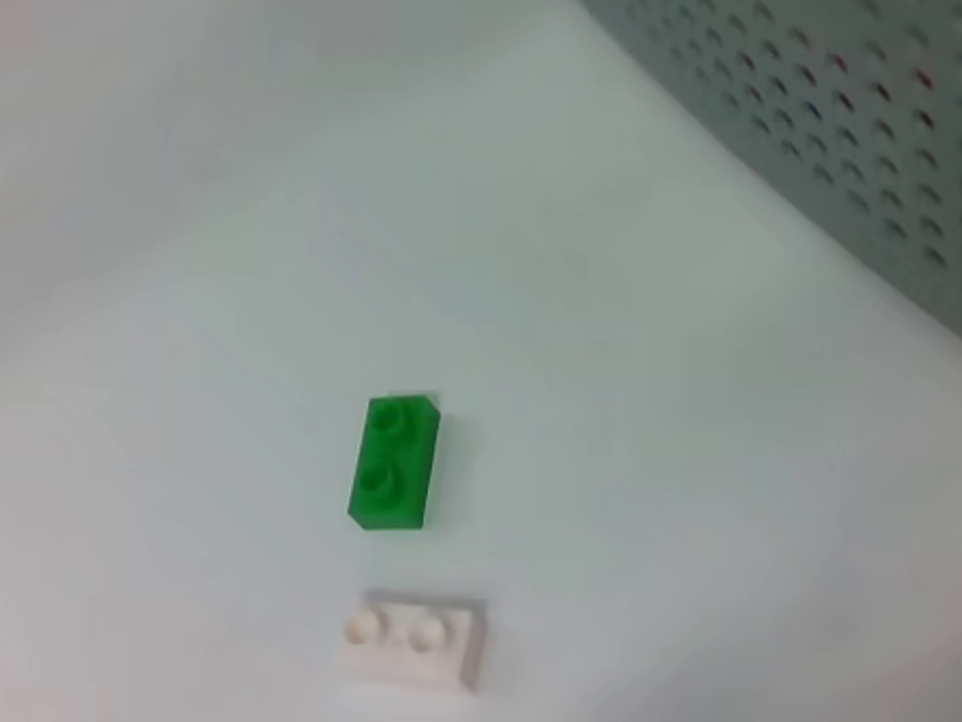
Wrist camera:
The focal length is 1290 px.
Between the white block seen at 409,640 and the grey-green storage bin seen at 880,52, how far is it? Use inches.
6.1 in
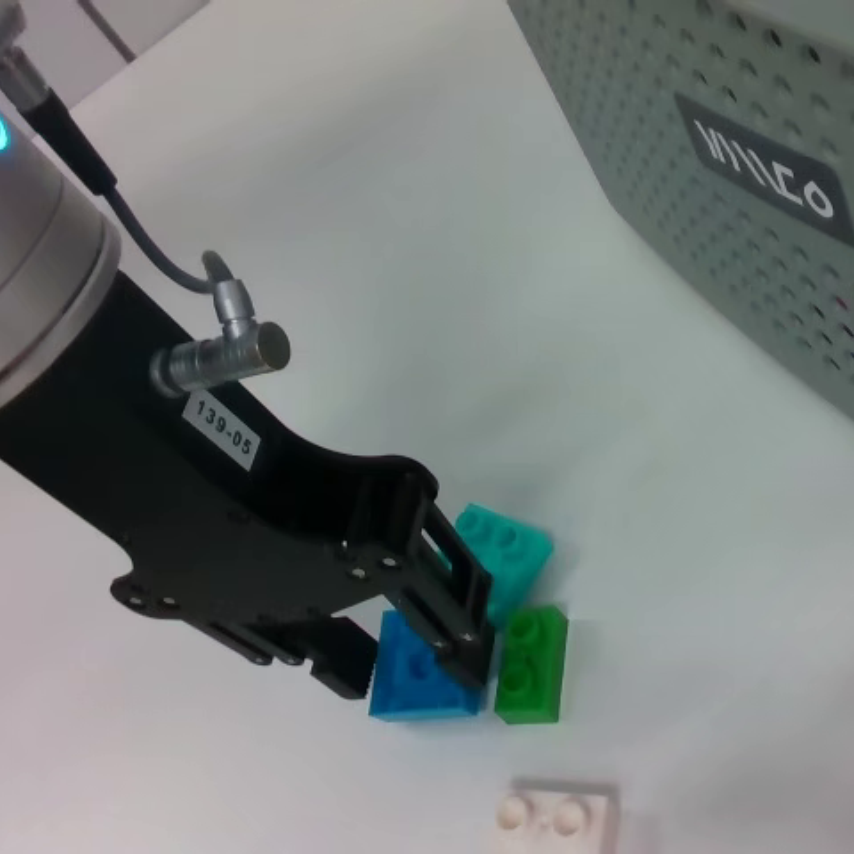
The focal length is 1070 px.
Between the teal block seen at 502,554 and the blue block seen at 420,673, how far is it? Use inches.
1.7 in
